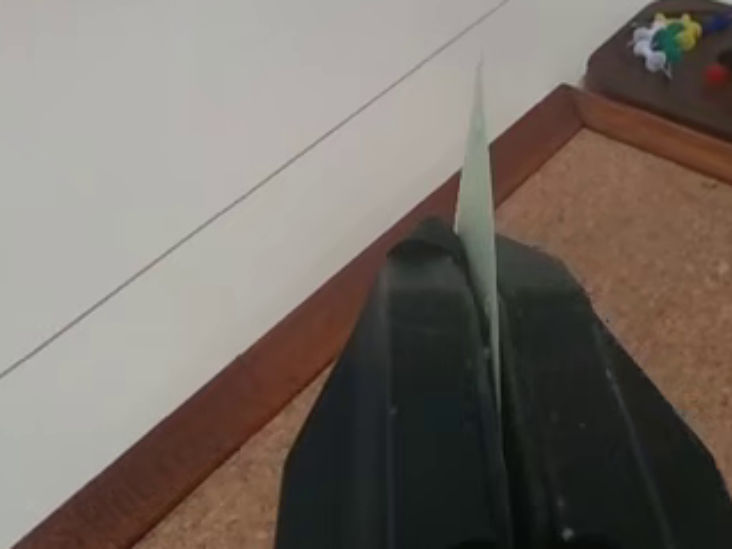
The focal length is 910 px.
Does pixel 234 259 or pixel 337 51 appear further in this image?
pixel 337 51

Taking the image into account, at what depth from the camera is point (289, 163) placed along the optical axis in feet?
0.971

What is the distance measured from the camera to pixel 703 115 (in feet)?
0.968

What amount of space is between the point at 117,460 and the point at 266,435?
1.24 inches

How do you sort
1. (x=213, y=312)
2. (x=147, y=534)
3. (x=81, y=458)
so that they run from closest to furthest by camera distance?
(x=147, y=534) < (x=81, y=458) < (x=213, y=312)

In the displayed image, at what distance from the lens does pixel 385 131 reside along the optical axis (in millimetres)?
310

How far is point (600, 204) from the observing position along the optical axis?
0.856 feet

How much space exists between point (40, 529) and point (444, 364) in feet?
0.466

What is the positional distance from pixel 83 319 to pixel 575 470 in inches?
8.03

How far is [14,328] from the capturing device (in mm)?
244

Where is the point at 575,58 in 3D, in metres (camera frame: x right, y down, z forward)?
(0.081, -0.084, 0.341)

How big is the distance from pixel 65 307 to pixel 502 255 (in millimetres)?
189

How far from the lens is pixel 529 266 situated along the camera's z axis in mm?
84

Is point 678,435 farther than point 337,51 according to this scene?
No

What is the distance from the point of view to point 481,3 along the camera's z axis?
1.245ft

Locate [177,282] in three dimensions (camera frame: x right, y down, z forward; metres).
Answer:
(-0.052, 0.002, 0.255)

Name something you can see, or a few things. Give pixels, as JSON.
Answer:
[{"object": "note", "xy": [476, 149]}]

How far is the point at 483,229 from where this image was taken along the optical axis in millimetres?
90
